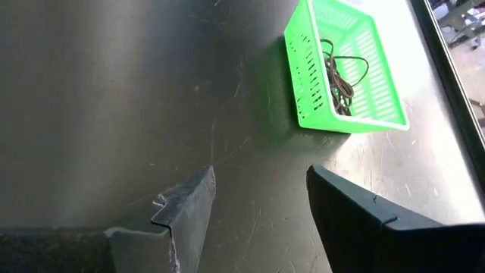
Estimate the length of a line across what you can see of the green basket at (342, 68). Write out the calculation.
Real size ≈ 11.4 cm
Edges: (290, 74), (386, 59)
Size in pixels = √((386 - 290)² + (74 - 59)²) = 97 px
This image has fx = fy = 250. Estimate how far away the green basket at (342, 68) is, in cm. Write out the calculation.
Distance = focal length · real size / size in pixels = 250 · 11.4 / 97 = 29.4 cm
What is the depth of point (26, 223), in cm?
13.9
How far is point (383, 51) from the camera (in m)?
0.280
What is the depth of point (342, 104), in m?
0.289
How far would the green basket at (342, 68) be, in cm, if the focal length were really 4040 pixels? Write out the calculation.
Distance = focal length · real size / size in pixels = 4040 · 11.4 / 97 = 474.8 cm
